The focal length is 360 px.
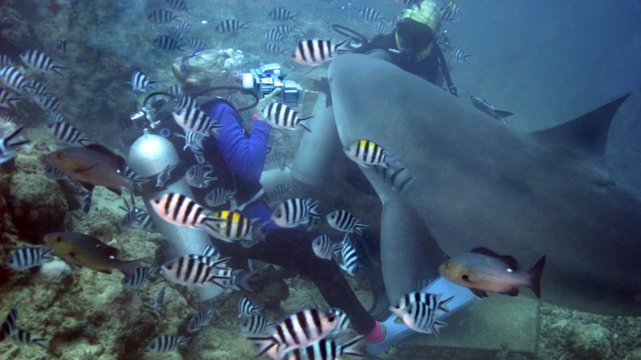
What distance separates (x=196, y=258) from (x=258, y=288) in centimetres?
219

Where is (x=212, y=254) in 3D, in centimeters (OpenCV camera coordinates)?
(-116, 80, 383)

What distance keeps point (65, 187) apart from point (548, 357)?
6455 millimetres

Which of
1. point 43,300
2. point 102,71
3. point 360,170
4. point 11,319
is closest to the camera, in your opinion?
point 11,319

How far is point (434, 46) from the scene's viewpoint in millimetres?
7832

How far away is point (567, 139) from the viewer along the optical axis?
405cm

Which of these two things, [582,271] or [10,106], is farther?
[10,106]

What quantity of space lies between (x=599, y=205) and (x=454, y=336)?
2408 millimetres

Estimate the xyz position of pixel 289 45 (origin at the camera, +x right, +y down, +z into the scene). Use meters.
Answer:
(-1.54, -6.77, 17.86)

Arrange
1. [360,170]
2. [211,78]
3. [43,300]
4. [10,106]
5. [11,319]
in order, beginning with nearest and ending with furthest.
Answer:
[11,319] < [43,300] < [211,78] < [360,170] < [10,106]

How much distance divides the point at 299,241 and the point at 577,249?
3030 millimetres

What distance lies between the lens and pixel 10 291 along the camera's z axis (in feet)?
7.61

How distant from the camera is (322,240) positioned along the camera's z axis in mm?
3961

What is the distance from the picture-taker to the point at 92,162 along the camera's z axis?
2.65 meters

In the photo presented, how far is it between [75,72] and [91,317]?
8.37m

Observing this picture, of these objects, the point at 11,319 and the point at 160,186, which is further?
the point at 160,186

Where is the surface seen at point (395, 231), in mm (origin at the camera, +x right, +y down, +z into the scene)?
(906, 623, 4293)

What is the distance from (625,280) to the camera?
343 centimetres

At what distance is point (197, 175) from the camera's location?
13.2 feet

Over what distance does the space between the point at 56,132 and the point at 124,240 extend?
137 cm

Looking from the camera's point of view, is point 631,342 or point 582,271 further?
point 631,342

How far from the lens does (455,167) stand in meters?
4.29

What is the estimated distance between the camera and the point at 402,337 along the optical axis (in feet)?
15.0
